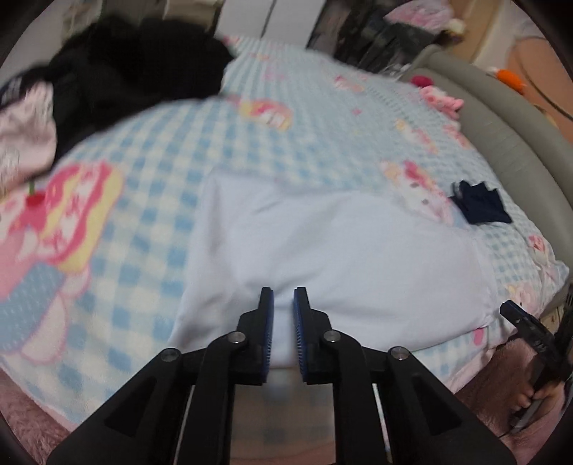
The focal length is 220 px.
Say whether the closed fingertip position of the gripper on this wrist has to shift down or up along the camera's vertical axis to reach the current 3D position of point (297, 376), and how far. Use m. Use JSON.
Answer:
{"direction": "down", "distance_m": 0.054}

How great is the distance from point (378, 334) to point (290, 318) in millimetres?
64

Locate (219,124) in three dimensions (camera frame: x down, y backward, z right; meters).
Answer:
(-0.147, -0.257, -0.081)

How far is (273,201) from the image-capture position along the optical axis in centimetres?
17.6

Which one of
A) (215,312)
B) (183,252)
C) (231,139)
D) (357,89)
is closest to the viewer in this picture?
(215,312)

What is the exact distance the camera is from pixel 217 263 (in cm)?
13.8

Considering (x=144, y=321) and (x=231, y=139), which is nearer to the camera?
(x=144, y=321)

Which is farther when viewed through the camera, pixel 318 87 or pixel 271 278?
pixel 318 87

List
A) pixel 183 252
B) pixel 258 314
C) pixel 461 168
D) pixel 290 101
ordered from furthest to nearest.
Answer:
pixel 461 168, pixel 290 101, pixel 183 252, pixel 258 314

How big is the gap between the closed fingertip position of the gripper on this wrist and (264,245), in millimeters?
37

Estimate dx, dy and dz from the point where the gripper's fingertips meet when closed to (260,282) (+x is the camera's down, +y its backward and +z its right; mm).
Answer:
(-5, -7, -13)

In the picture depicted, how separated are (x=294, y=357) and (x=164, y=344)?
77 millimetres

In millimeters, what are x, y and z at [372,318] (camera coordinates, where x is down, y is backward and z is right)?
(57, -137, 64)

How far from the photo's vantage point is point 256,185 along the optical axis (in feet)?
0.603

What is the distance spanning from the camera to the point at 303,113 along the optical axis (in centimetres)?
37.8

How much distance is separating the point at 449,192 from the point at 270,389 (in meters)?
0.549

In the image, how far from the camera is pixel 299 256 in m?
0.152

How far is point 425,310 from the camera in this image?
0.487 ft

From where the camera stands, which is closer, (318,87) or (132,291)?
(132,291)

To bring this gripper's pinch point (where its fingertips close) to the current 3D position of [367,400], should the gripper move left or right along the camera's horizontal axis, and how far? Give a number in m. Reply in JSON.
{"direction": "right", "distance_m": 0.024}

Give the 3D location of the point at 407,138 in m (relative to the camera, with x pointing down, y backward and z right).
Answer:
(-0.280, -0.515, 0.363)

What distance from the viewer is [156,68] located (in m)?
0.228

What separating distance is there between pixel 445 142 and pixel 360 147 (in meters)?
0.492

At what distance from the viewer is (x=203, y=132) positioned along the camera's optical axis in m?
0.235

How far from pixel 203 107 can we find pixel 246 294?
0.957 ft

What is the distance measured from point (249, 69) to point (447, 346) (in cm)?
72.6

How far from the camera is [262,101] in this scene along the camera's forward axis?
14.38 inches
